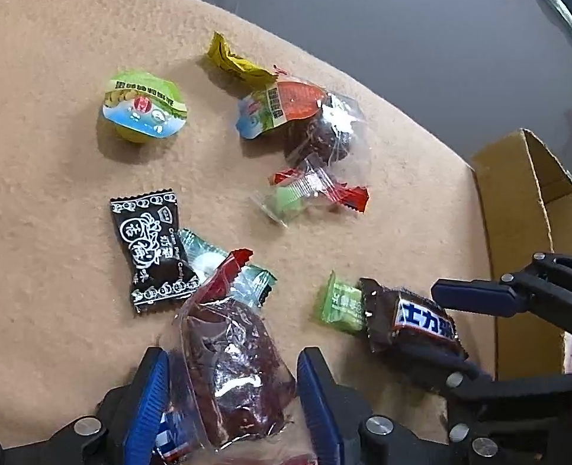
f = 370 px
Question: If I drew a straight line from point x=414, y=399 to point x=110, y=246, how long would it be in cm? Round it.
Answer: around 18 centimeters

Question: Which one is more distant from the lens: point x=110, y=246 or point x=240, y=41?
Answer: point x=240, y=41

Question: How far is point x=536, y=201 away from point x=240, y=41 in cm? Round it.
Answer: around 24 centimeters

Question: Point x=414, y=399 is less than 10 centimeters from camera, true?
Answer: no

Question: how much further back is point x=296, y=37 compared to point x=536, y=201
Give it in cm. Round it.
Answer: around 41 centimeters

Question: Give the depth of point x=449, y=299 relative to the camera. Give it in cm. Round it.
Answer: around 19 centimeters

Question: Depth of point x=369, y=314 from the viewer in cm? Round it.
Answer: around 18 centimeters

